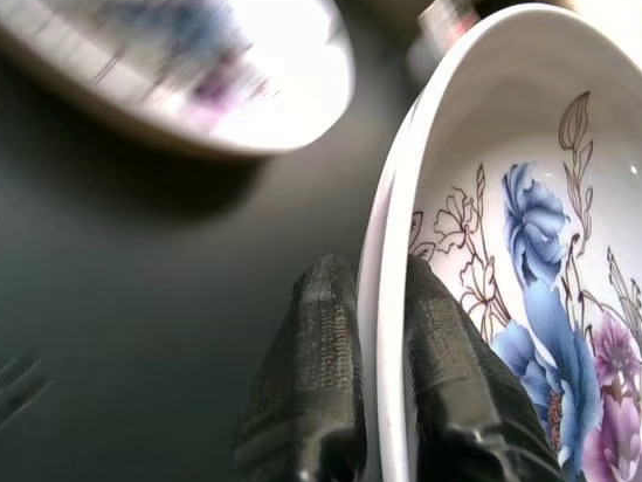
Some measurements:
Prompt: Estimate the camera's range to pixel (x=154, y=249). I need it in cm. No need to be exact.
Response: 17 cm

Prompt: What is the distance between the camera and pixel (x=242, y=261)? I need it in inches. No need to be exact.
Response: 8 in

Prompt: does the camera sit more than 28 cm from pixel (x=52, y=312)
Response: No

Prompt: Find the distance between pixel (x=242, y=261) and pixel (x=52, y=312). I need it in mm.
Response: 80 mm

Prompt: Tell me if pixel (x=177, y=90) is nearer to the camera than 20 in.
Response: Yes

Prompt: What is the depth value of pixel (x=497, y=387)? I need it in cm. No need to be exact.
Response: 6 cm

